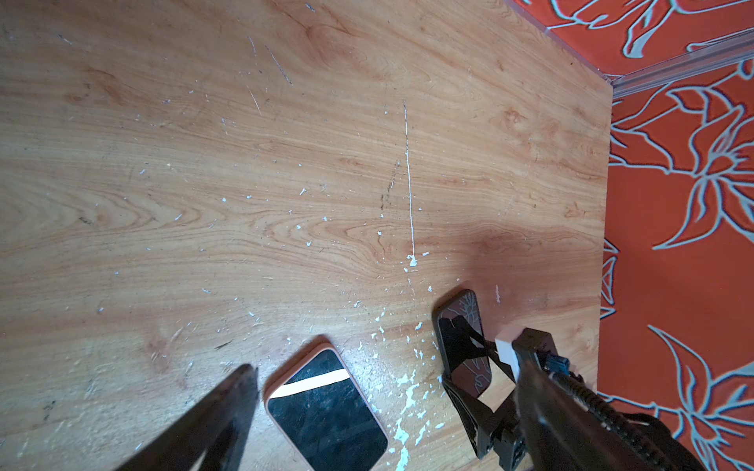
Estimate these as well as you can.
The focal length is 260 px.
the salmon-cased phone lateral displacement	0.05 meters left
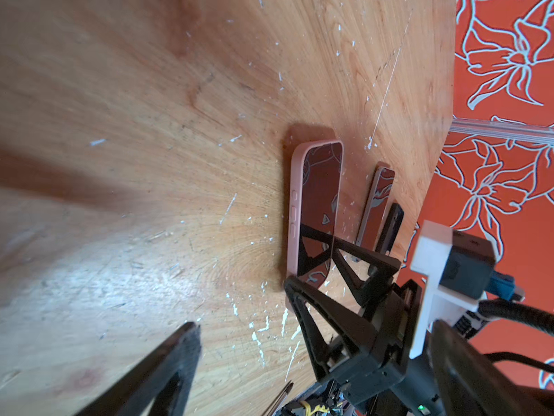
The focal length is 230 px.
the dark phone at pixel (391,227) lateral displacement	0.18 meters right
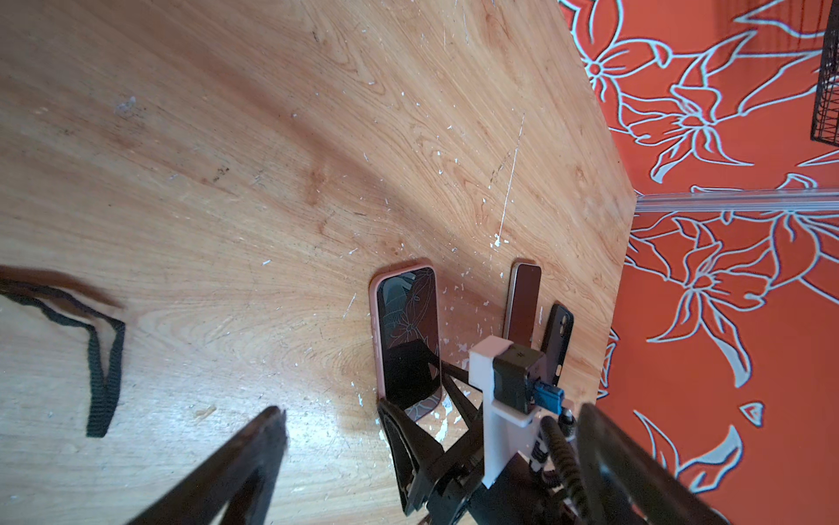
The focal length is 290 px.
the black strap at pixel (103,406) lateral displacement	0.17 meters left
